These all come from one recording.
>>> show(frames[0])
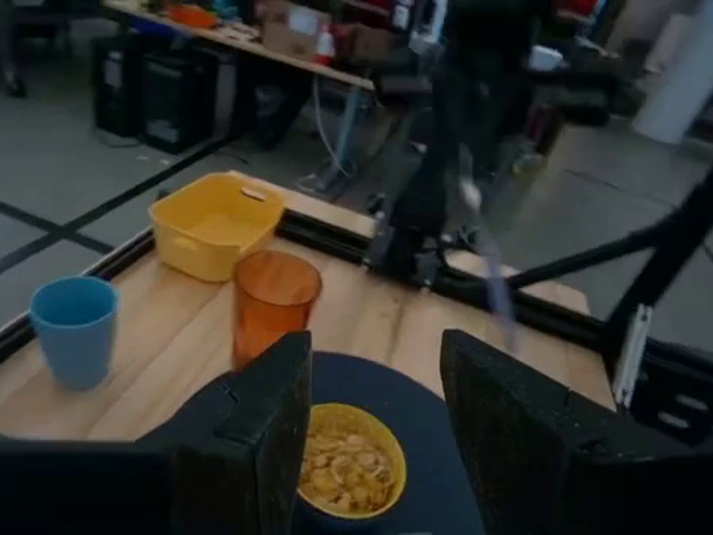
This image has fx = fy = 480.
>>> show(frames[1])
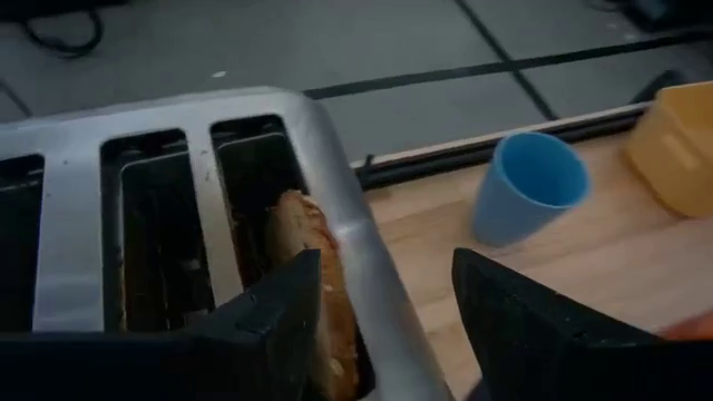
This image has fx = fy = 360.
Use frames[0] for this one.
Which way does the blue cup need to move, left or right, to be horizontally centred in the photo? right
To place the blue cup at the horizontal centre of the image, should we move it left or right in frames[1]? left
